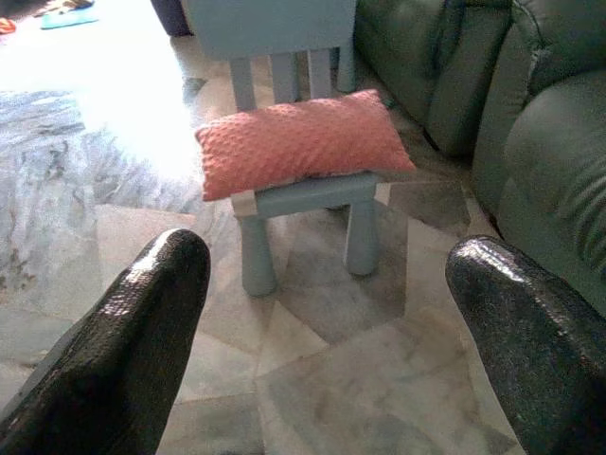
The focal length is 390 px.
For this image, is the pillow located at column 298, row 143 less than 1m away from the camera?
A. Yes
B. No
Answer: A. Yes
Let me check the distance from the spot at column 57, row 298 to the pillow located at column 298, row 143.
A. 0.74m
B. 1.33m
Answer: A. 0.74m
Tell me: the spot at column 165, row 238 or the spot at column 417, row 241, which is nearer the camera?
A. the spot at column 165, row 238
B. the spot at column 417, row 241
Answer: A. the spot at column 165, row 238
